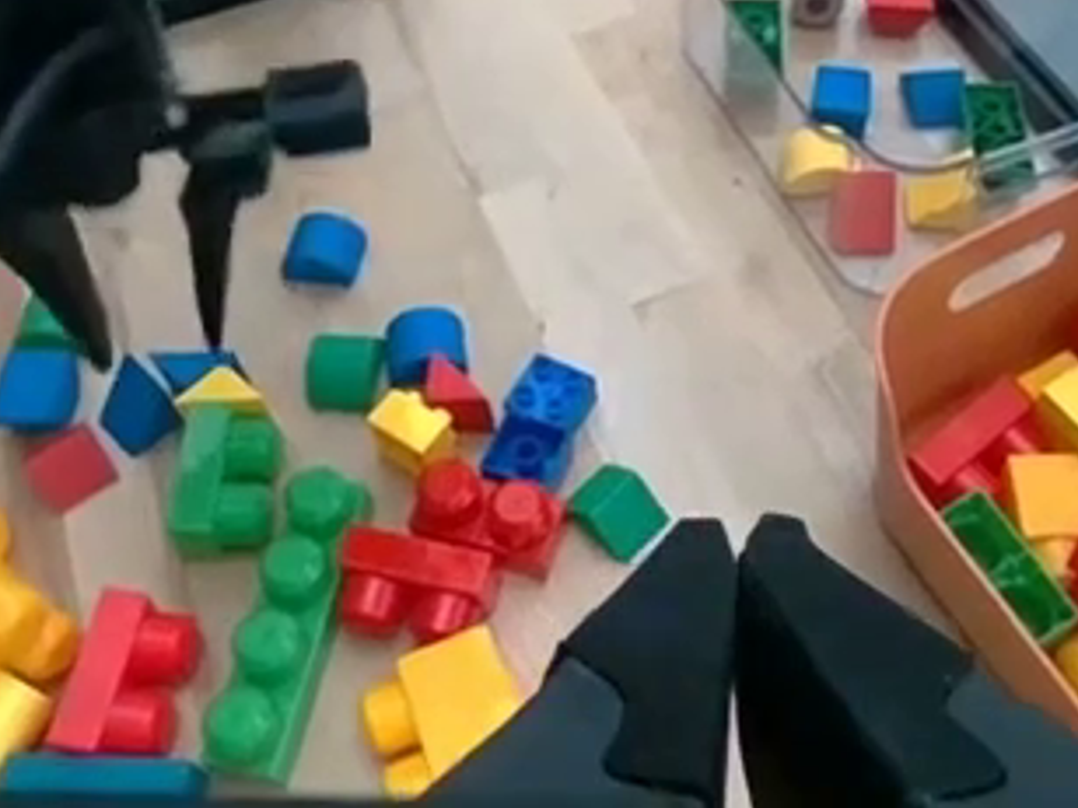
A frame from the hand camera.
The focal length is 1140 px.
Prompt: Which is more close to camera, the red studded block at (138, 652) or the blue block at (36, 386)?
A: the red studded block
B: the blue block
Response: A

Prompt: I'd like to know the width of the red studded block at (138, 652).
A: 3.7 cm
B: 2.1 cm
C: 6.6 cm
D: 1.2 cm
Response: A

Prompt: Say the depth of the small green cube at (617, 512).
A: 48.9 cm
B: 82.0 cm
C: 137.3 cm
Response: A

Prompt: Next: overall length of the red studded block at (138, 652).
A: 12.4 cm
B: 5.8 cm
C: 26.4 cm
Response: B

